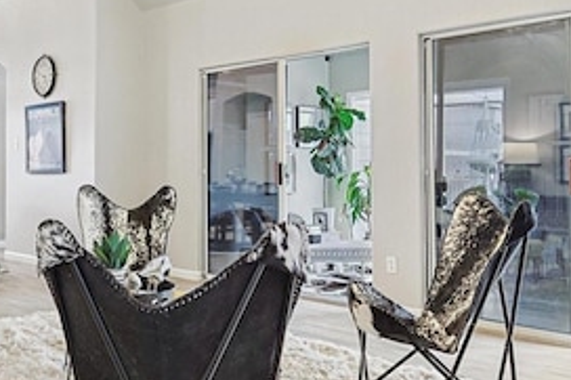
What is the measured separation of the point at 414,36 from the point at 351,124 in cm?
180

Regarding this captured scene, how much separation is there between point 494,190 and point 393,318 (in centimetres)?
216

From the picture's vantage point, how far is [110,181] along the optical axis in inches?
234

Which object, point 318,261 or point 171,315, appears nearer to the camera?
point 171,315

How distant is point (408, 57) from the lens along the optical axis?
482 cm

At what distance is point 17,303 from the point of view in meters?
4.64

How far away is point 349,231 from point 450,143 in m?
2.43

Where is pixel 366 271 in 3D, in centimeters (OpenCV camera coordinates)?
(64, 70, 584)

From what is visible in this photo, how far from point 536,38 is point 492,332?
1891 millimetres

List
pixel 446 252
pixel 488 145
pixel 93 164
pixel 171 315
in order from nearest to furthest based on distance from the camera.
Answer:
1. pixel 171 315
2. pixel 446 252
3. pixel 488 145
4. pixel 93 164

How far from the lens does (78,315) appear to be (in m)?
1.68

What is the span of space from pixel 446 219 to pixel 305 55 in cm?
172

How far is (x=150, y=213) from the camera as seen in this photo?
4.20m

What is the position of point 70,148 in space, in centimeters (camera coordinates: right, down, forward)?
(-212, -42, 606)

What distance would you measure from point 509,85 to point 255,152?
7.18ft

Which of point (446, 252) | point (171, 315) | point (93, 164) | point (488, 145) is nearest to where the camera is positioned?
point (171, 315)

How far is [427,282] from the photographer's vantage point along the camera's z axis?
480cm

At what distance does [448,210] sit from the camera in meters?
4.82

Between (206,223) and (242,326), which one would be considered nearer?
(242,326)

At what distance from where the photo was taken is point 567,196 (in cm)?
441

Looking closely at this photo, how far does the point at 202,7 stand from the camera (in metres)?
5.97

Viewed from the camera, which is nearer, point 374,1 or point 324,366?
point 324,366

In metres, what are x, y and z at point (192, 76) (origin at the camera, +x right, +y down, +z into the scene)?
(-0.90, -1.08, 6.07)
